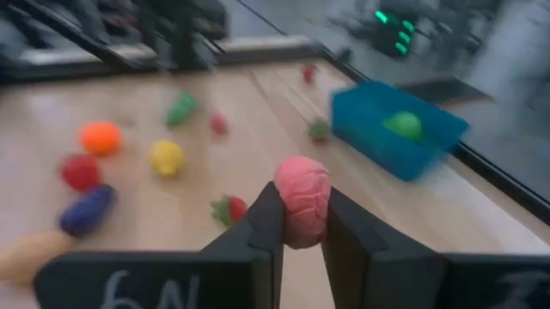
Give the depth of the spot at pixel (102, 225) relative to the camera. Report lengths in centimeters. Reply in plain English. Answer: The distance between the lens and the spot at pixel (102, 225) is 31.7 cm.
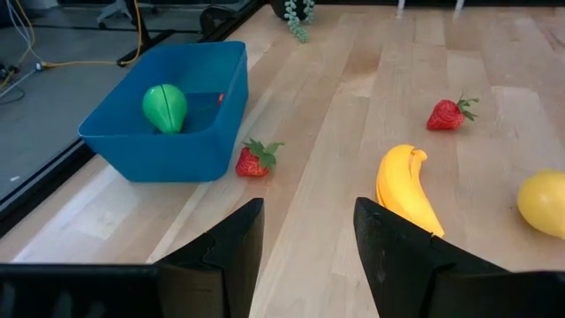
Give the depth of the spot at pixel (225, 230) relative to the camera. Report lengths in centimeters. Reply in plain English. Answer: The distance between the lens and the spot at pixel (225, 230) is 7.7 cm.
